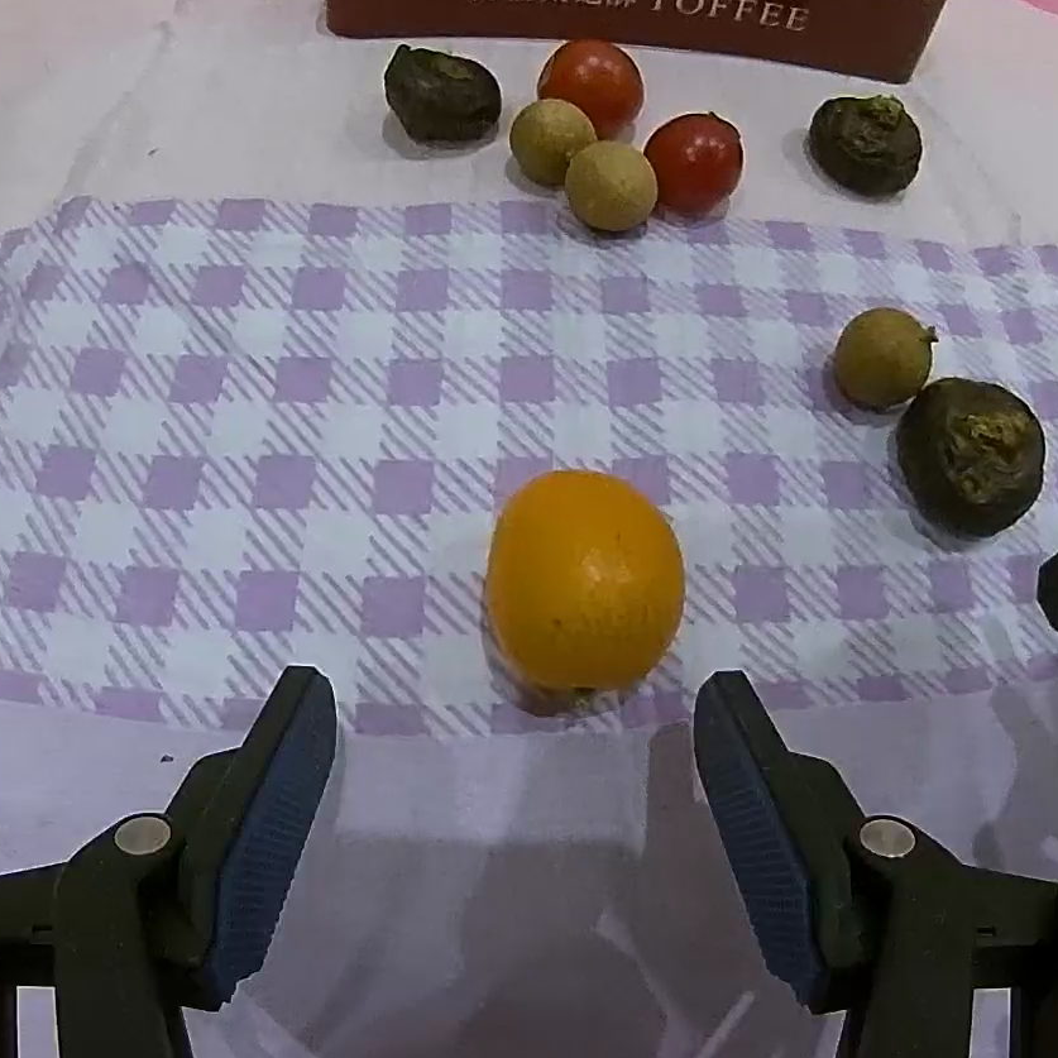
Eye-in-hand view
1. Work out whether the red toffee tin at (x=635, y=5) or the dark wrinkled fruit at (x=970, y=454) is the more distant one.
The red toffee tin
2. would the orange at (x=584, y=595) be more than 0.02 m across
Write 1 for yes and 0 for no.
1
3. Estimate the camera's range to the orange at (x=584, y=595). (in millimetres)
122 mm
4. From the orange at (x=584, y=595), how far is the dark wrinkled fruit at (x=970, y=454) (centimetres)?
9.6 cm
